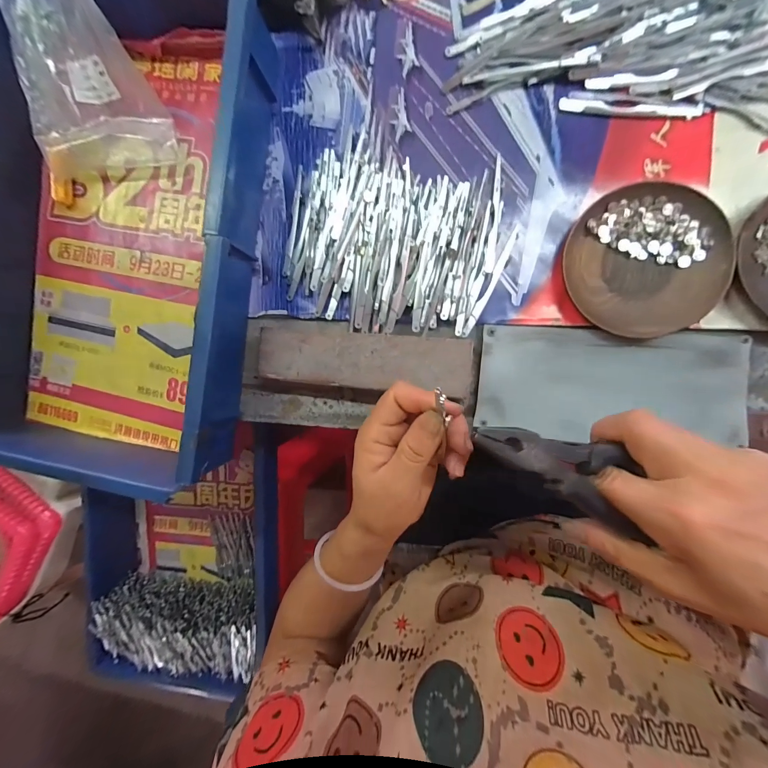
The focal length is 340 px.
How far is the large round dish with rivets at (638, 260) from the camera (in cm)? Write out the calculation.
Opposite edges: (562, 260), (735, 260)
Actual size: about 13.6 cm
Size in pixels = 735 - 562 = 173 px
Distance = focal length * actual size / size in pixels = 340 * 13.6 / 173 = 26.7 cm
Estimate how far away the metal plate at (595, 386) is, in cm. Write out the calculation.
Opposite edges: (479, 380), (747, 389)
Actual size: about 21.7 cm
Size in pixels = sqrt((747 - 479)^2 + (389 - 380)^2) = 268 px
Distance = focal length * actual size / size in pixels = 340 * 21.7 / 268 = 27.5 cm
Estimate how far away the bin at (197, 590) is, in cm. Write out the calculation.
Opposite edges: (239, 425), (237, 686)
Actual size: about 39.3 cm
Size in pixels = sqrt((239 - 237)^2 + (686 - 425)^2) = 261 px
Distance = focal length * actual size / size in pixels = 340 * 39.3 / 261 = 51.2 cm
